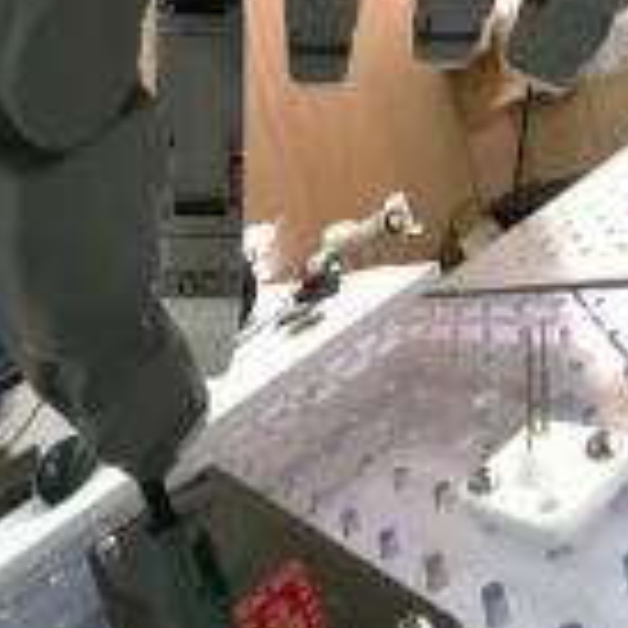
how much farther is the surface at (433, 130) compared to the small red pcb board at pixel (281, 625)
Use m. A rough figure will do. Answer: By about 3.18 m.
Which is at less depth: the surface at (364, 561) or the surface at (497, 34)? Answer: That's the surface at (364, 561).
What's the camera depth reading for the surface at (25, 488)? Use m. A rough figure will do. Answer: The depth is 0.73 m.
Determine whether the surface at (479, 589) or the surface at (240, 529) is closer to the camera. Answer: Going with the surface at (479, 589).
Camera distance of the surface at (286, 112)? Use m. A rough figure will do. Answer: 2.91 m.
